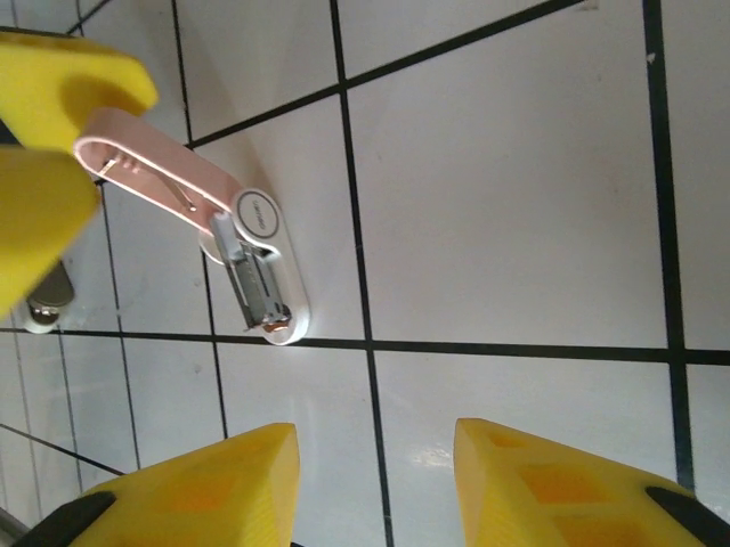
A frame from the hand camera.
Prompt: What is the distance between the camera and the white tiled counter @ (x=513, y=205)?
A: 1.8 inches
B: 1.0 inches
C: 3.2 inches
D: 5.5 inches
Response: D: 5.5 inches

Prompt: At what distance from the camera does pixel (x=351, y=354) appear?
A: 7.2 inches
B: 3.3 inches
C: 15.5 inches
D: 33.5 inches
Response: A: 7.2 inches

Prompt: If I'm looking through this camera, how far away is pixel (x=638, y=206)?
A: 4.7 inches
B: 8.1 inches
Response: A: 4.7 inches

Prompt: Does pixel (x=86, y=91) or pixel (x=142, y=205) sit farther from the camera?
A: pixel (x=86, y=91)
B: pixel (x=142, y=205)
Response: B: pixel (x=142, y=205)

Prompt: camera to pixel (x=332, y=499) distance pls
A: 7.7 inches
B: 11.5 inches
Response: A: 7.7 inches

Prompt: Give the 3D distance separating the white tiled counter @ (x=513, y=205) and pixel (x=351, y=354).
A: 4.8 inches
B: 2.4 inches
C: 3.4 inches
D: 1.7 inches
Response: C: 3.4 inches

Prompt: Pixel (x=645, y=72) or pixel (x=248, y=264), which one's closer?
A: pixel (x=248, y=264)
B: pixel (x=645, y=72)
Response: B: pixel (x=645, y=72)

